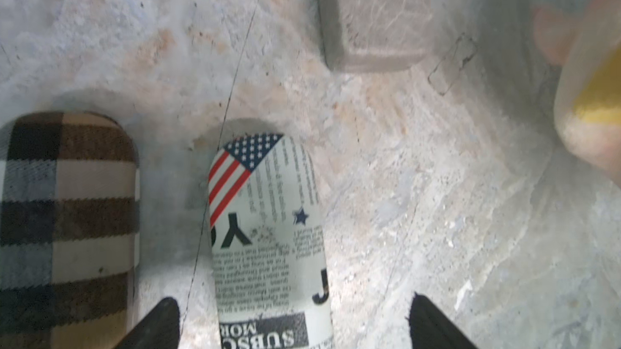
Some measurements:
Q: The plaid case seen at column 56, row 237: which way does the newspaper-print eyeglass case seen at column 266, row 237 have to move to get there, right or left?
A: left
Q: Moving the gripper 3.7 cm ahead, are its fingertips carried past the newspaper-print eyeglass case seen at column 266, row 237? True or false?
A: False
